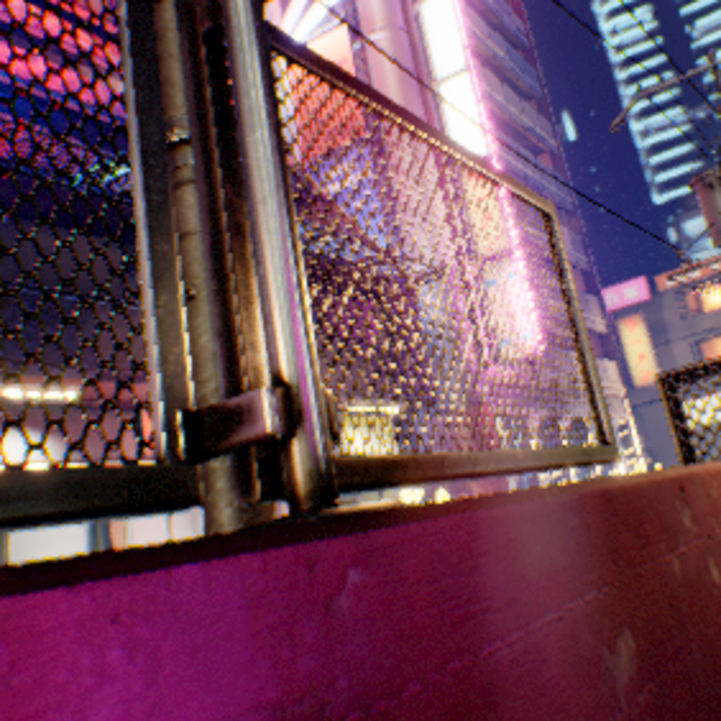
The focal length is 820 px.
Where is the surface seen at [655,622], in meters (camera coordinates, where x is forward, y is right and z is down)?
(1.66, 0.60, 0.52)

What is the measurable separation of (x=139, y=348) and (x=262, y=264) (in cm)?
1253

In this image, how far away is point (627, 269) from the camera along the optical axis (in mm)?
75141

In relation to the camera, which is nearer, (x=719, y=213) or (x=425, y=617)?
(x=425, y=617)

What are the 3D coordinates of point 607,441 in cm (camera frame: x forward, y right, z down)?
(332, 102, 32)

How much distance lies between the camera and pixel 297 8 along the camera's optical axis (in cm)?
2870

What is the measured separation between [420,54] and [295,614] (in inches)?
1149

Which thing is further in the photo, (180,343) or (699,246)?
(699,246)

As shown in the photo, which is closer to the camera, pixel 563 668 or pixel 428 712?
pixel 428 712

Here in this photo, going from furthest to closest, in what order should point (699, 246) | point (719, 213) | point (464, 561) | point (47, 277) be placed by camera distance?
point (699, 246), point (719, 213), point (47, 277), point (464, 561)

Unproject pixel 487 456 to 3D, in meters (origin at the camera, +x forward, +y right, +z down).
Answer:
(2.36, 0.37, 0.26)

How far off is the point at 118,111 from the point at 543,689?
18.5 metres

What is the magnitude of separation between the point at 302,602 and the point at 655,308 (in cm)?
4864

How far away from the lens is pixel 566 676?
1270 millimetres

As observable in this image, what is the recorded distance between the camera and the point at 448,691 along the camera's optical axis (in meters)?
1.01

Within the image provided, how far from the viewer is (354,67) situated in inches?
1062

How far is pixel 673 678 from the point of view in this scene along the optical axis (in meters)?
1.65

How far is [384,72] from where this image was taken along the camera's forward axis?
27381mm

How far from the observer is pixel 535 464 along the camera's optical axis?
2626 mm

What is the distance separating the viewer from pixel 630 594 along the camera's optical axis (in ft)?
5.20

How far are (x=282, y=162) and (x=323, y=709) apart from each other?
994mm

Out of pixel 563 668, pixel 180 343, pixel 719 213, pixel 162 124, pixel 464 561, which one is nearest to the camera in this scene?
pixel 464 561

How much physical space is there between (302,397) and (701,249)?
254ft
